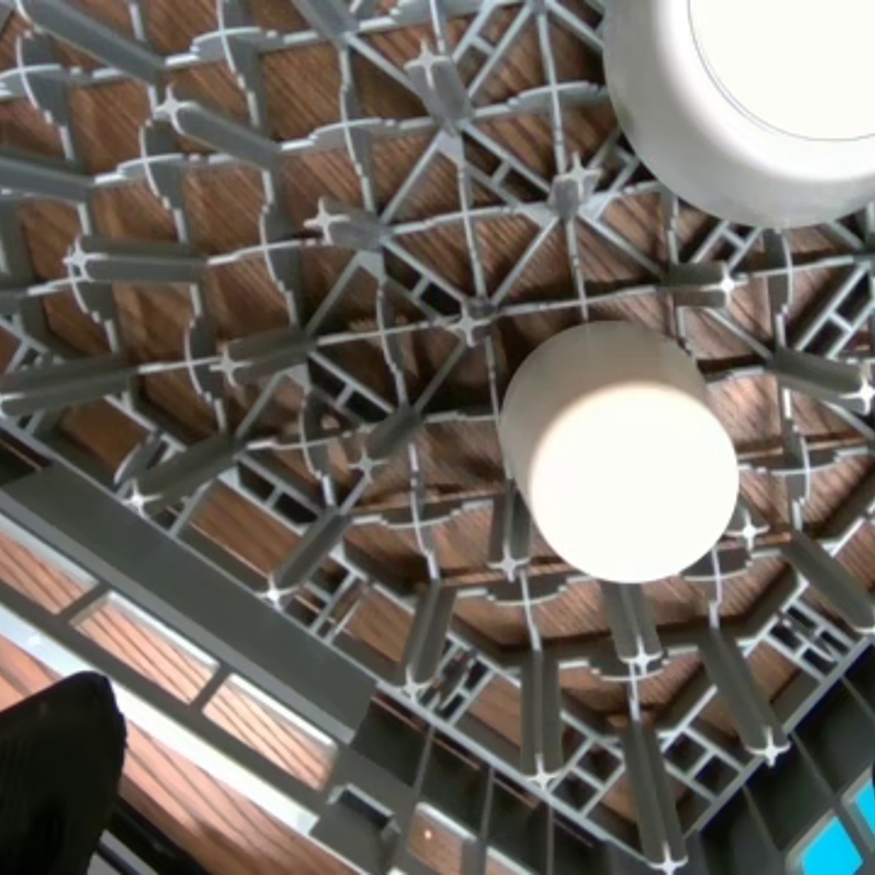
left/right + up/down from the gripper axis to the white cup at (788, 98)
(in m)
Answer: right: 0.079, then up: 0.062
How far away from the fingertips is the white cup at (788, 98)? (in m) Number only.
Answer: 0.191
